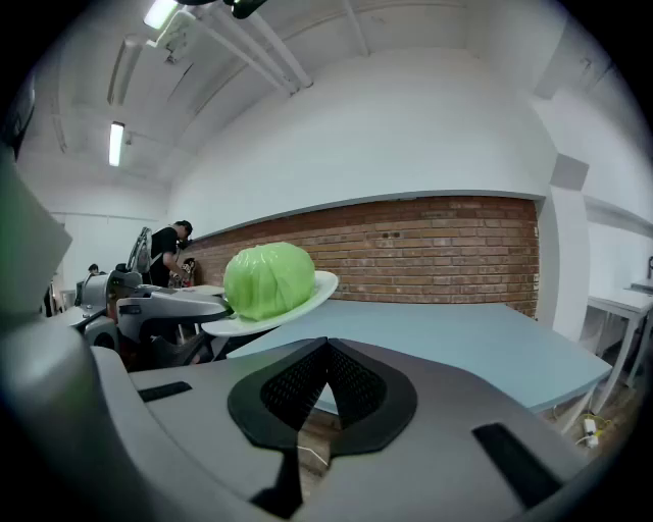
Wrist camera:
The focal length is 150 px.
- Where along the depth axis is the spot at (269,142), counting from the camera? In cm, please. Round it. Number only.
= 116
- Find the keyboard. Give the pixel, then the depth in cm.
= Keyboard not found.
- Estimate the distance from the camera to the spot at (406,128). In cm, please. Round it. Number only.
= 72
- Point to the red brick wall.
= (429,250)
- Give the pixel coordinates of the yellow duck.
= No yellow duck in view.
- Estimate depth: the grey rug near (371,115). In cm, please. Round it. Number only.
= Not in frame.
